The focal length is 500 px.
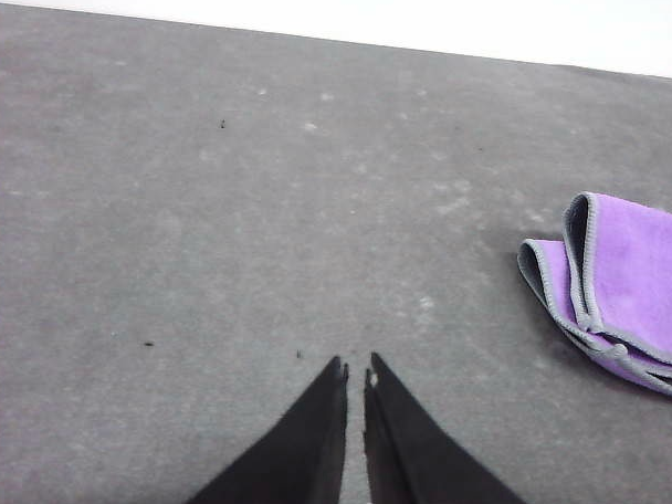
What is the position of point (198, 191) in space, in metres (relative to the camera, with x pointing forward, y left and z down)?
(0.362, 0.098, -0.043)

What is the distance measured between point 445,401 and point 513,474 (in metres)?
0.043

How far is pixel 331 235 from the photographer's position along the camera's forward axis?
340 mm

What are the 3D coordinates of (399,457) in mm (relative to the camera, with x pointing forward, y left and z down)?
(81, -10, 33)

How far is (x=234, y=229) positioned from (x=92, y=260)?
85 mm

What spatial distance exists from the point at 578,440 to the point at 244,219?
0.235 m

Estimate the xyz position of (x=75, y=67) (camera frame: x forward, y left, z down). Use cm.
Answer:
(50.1, 25.3, -17.9)

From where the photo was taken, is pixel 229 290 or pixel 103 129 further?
pixel 103 129

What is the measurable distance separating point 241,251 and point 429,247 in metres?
0.127

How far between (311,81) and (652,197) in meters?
0.357

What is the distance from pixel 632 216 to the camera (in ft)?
1.028

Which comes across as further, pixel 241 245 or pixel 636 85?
pixel 636 85

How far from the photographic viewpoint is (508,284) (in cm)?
32.1

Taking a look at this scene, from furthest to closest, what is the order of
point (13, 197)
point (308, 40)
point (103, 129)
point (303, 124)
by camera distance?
point (308, 40) → point (303, 124) → point (103, 129) → point (13, 197)

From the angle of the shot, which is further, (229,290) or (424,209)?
(424,209)

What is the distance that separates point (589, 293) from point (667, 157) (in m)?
0.326

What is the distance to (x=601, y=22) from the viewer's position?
0.681 m

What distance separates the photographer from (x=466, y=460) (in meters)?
0.080

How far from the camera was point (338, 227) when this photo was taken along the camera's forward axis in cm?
34.9

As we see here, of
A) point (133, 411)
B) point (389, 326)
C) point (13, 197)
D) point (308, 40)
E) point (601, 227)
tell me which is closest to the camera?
point (133, 411)

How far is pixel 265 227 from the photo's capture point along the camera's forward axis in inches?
13.36

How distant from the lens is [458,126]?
1.670 ft

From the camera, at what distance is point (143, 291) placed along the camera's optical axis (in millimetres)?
281
